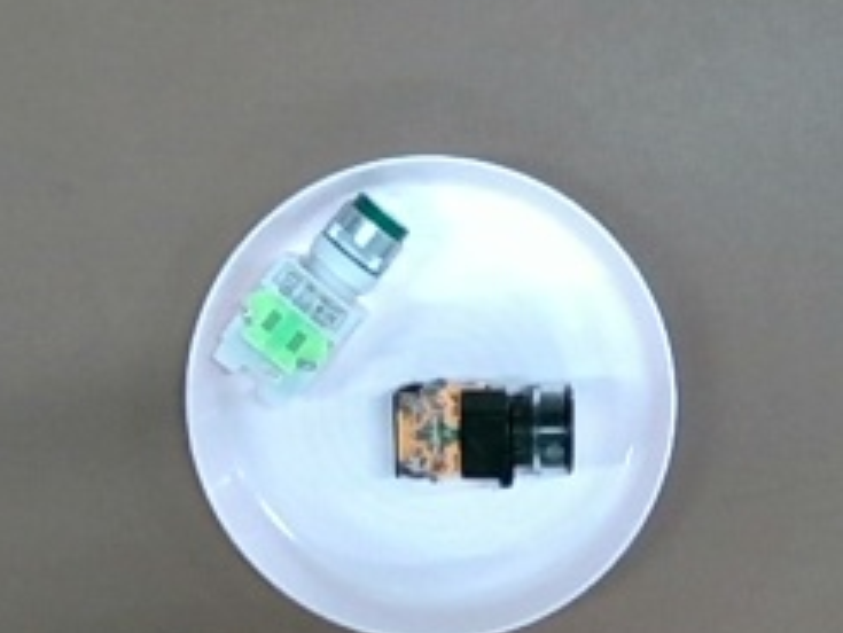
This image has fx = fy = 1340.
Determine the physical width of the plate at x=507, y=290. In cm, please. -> around 18 centimeters
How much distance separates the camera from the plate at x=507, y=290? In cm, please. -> around 51 centimeters
